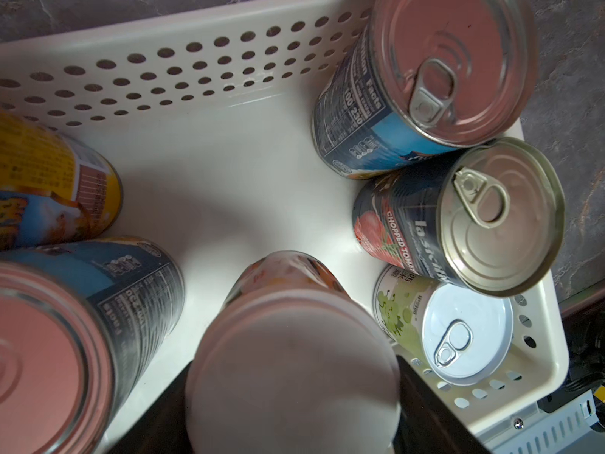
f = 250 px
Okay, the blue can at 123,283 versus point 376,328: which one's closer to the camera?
Point 376,328.
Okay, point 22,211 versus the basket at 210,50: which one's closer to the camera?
Point 22,211.
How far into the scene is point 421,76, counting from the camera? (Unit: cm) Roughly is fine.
12cm.
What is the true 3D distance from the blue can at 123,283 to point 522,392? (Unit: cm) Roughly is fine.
25cm.
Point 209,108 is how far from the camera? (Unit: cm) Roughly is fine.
20cm.
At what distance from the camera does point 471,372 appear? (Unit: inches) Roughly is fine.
7in.
